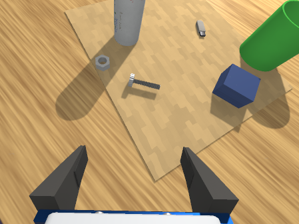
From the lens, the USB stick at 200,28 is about 361 millimetres away.
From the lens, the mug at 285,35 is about 285 millimetres away.
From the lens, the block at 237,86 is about 287 millimetres away.
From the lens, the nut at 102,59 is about 281 millimetres away.
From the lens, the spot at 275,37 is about 296 millimetres away.
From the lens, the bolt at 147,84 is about 273 millimetres away.
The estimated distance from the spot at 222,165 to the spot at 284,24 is 263 millimetres.
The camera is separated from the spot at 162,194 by 240 millimetres.
